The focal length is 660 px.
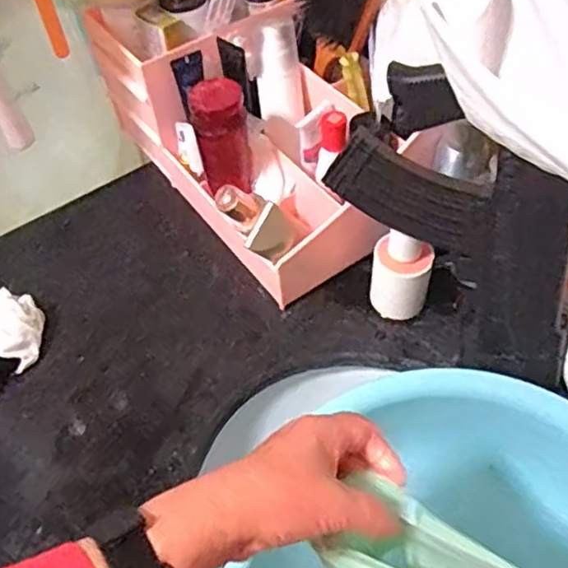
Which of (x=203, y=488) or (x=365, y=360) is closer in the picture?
(x=203, y=488)

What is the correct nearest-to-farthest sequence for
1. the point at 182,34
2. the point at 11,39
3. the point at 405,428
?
1. the point at 405,428
2. the point at 182,34
3. the point at 11,39

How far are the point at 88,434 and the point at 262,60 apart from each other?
15.15 inches

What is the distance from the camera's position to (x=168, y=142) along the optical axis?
0.676 m

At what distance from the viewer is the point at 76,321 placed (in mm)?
628

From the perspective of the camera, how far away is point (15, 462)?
55.1cm

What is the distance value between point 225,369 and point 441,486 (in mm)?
219

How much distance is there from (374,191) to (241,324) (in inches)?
7.46

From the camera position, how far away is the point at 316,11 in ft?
1.918

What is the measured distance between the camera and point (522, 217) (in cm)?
46.7

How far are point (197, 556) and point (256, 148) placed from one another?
41.2 centimetres

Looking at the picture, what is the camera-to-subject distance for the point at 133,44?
66.6 cm

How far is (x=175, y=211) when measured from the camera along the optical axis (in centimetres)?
70.8

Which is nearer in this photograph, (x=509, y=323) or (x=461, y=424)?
(x=509, y=323)

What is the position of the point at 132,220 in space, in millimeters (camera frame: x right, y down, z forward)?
(-166, -70, 711)

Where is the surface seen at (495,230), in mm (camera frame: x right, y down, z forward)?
(153, -39, 481)

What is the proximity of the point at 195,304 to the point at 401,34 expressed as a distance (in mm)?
308

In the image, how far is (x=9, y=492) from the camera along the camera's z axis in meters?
0.537

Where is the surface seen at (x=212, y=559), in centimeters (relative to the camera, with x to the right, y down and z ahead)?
(-3.5, 13.5, 32.9)

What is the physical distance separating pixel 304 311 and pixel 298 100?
211 mm

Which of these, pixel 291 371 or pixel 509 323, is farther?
pixel 291 371

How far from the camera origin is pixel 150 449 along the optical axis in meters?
0.553

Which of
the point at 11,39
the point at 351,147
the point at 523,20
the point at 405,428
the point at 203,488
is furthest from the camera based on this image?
the point at 11,39
